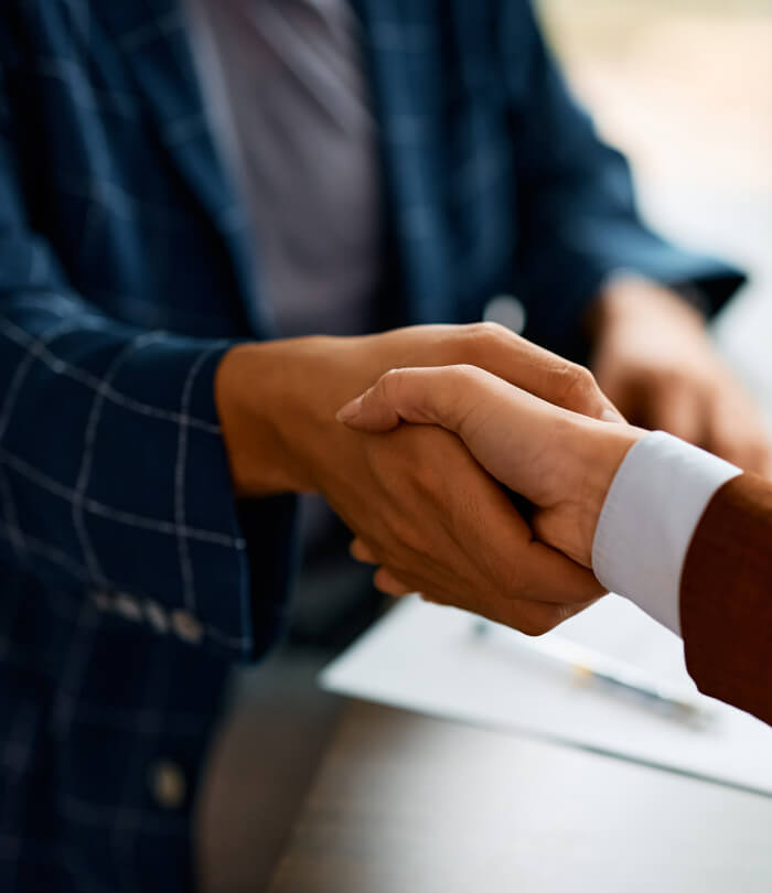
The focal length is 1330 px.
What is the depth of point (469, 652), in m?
0.72
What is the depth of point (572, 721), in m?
0.66
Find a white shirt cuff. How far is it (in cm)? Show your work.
Position in the image: (654, 522)
Opposite edges: (632, 599), (681, 440)
Span in pixels = √((681 - 632)² + (599 - 440)²) = 166 px
Real span ≈ 6.7 cm
Distance from the camera = focal length × real span / span in pixels = 1330 × 6.7 / 166 = 53.7 cm
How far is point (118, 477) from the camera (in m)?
0.73
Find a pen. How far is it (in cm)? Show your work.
Position in the image: (615, 676)
Opposite edges: (479, 621), (710, 716)
Span in pixels = √((710 - 479)² + (716 - 621)²) = 250 px
Real span ≈ 12.8 cm
Distance from the camera = focal length × real span / span in pixels = 1330 × 12.8 / 250 = 68.1 cm
